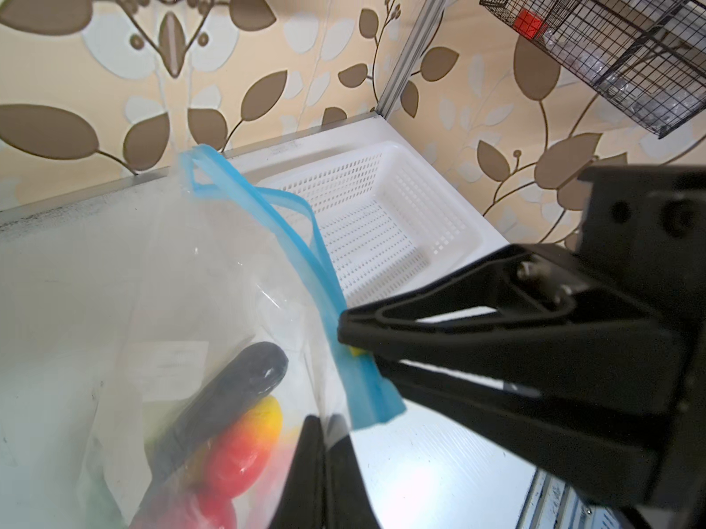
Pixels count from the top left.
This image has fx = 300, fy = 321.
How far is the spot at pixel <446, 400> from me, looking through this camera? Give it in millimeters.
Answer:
Somewhere near 89 mm.
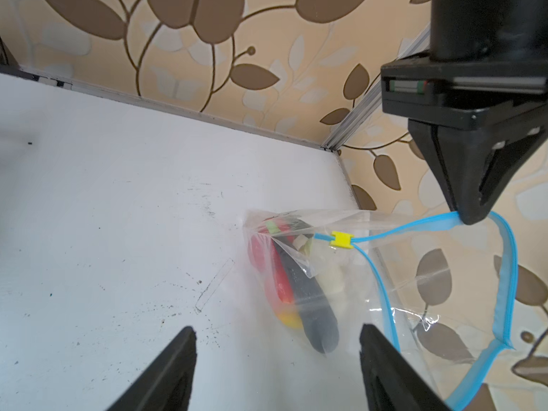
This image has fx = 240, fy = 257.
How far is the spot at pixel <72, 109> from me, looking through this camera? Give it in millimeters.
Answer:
Somewhere near 377 mm.
